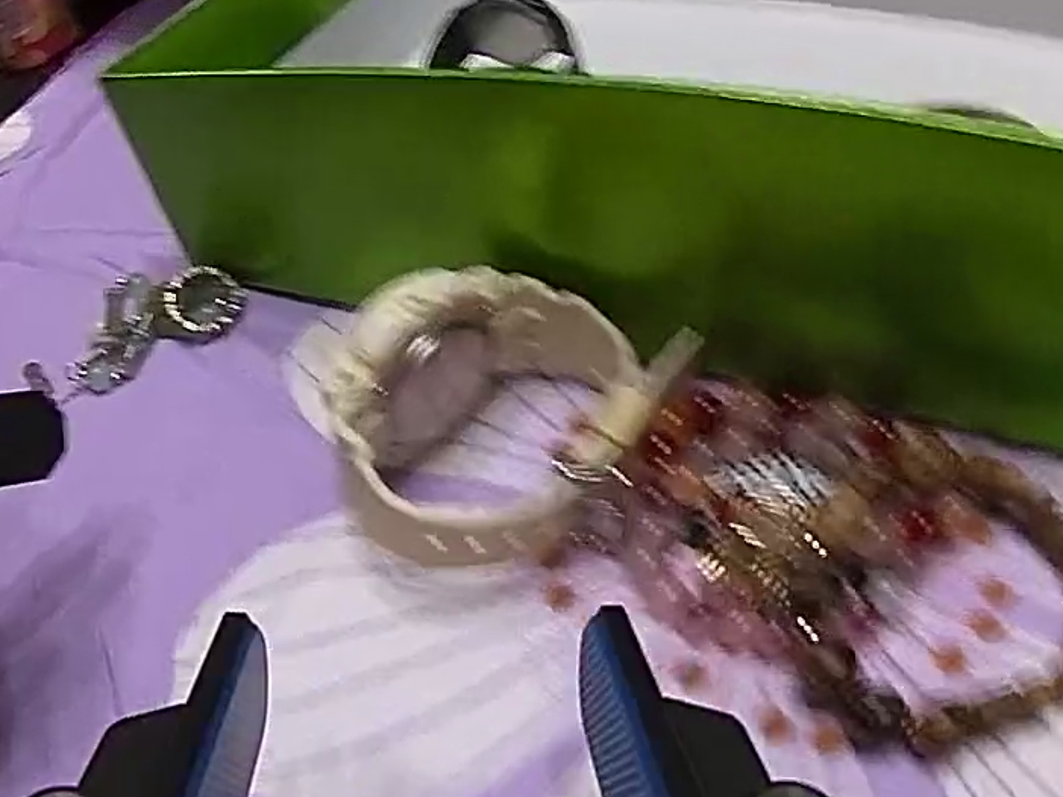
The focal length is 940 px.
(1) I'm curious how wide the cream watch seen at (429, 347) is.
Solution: 0.056 metres
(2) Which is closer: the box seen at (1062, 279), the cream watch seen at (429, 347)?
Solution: the box
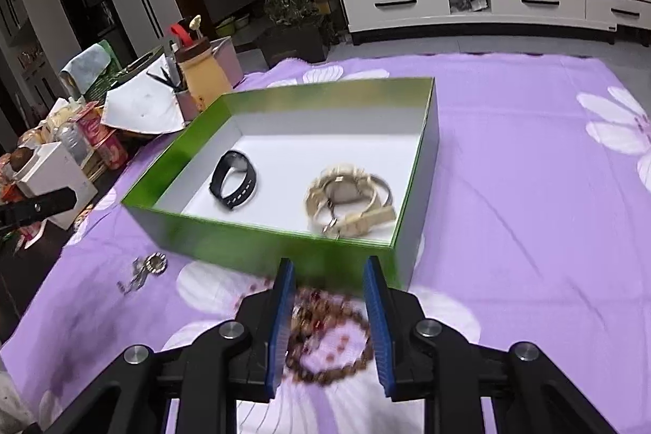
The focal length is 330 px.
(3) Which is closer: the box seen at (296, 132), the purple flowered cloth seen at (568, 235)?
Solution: the purple flowered cloth
